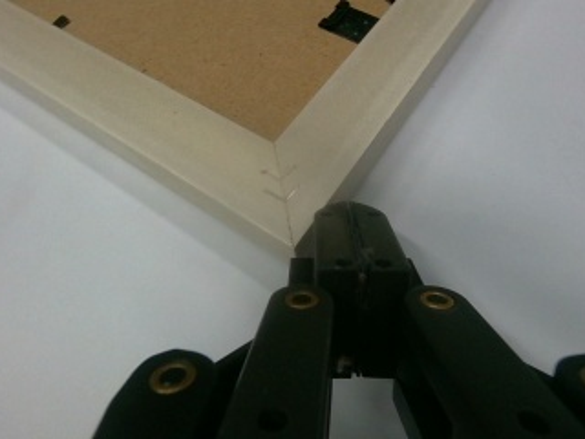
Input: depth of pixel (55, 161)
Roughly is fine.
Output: 17 centimeters.
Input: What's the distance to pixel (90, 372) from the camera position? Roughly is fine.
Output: 14 centimeters.
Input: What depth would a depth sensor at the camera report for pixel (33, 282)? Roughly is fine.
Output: 15 centimeters.
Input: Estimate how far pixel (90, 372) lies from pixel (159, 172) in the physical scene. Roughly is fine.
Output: 7 centimeters.
